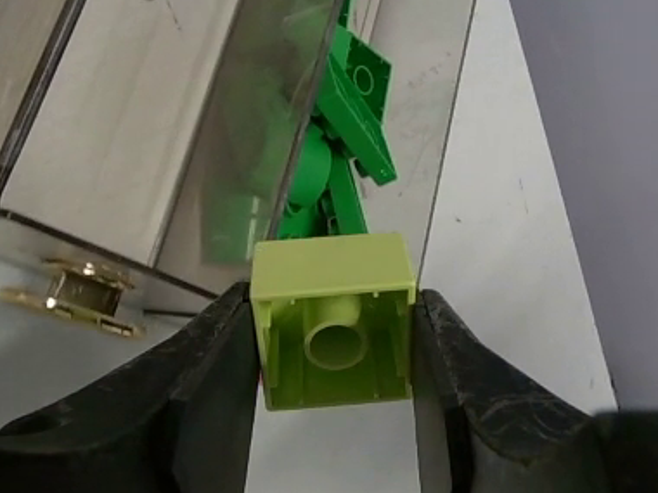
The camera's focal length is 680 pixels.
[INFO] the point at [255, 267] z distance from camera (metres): 0.139
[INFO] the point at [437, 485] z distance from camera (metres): 0.094
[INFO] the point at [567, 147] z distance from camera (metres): 0.530
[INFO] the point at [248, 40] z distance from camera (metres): 0.265
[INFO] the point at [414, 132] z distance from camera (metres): 0.295
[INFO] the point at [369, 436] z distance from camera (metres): 0.334
